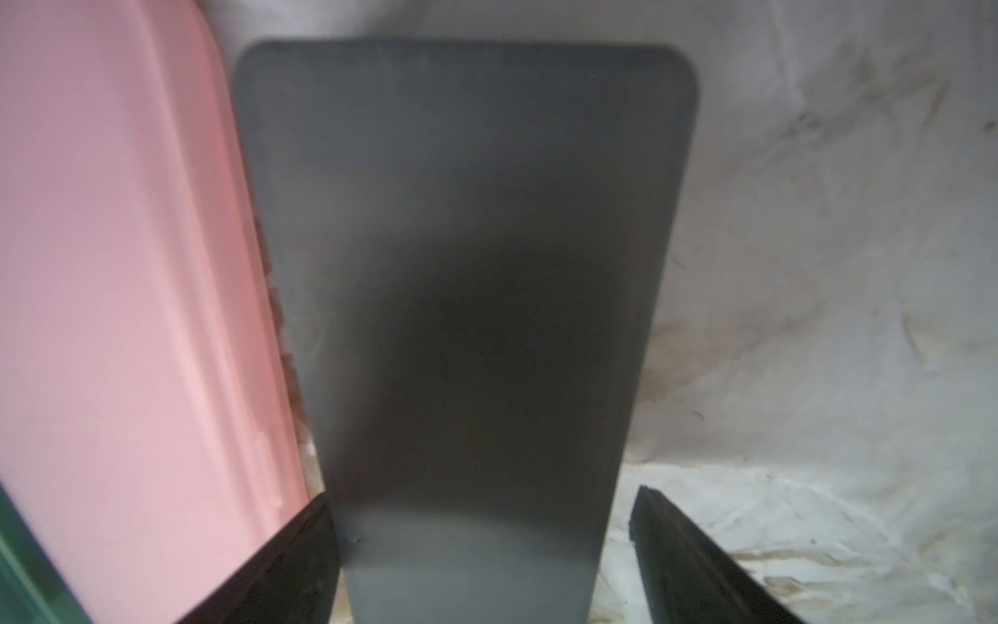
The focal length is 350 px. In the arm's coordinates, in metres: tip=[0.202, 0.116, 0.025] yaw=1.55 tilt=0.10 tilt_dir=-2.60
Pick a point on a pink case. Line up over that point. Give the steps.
Pink case: pixel (150, 466)
Going straight down, the gripper lands at: (493, 510)
Gap right in the image ≈ -0.089 m
Gap up in the image ≈ 0.013 m
Image right, in the arm's axes = (cos(yaw), sin(yaw)) = (cos(1.55), sin(1.55)) = (0.021, 1.000)
Image up, in the arm's axes = (-sin(yaw), cos(yaw)) = (-1.000, 0.021)
Move = gap right · image right + gap up · image up = -0.089 · (0.021, 1.000) + 0.013 · (-1.000, 0.021) = (-0.015, -0.089) m
Target = tip + move = (0.202, 0.116) + (-0.015, -0.089) = (0.187, 0.027) m
Distance to move = √((-0.015)² + (-0.089)²) = 0.090 m
Lined up to begin with (within 0.02 m)? 0.090 ≥ 0.02, so no
